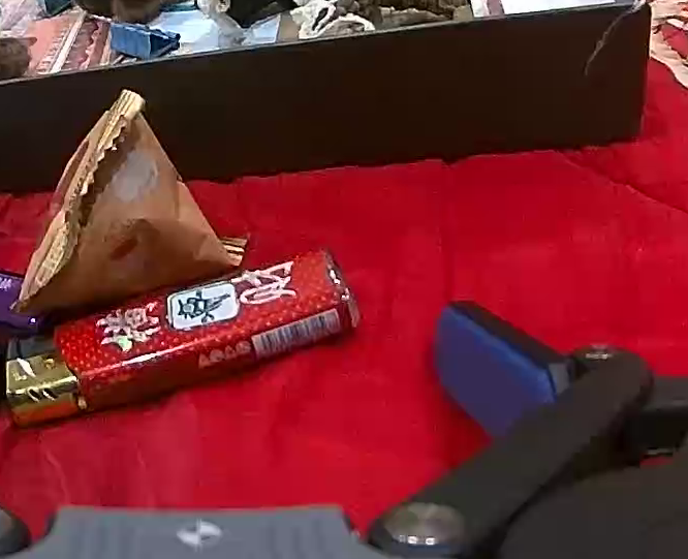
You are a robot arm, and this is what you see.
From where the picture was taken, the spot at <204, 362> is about 6.5 inches away.
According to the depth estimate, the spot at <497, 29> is 7.1 inches from the camera.
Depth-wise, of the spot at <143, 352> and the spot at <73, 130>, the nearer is the spot at <143, 352>.
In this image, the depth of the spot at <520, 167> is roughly 8.0 inches.
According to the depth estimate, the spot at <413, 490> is 5.6 inches from the camera.
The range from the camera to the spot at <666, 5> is 9.7 inches.
